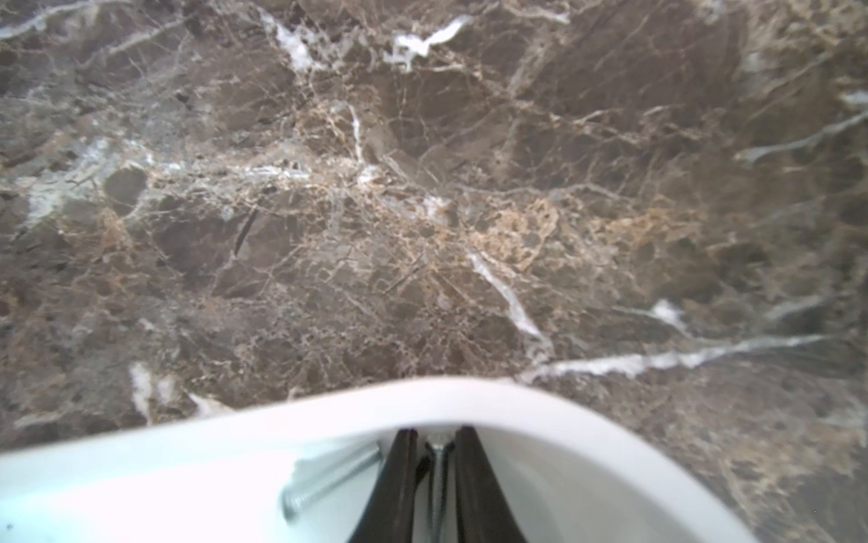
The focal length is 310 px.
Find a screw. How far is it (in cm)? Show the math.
Location: (299, 494)
Endpoints: (282, 508), (377, 443)
Size in pixels = sqrt((377 - 282)^2 + (508 - 443)^2) = 115 px
Real size: about 3.7 cm
Distance from the camera = focal length * real size / size in pixels = 310 * 3.7 / 115 = 10.0 cm
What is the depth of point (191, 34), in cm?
11.5
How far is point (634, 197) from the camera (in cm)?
10.1
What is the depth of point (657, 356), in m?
0.10
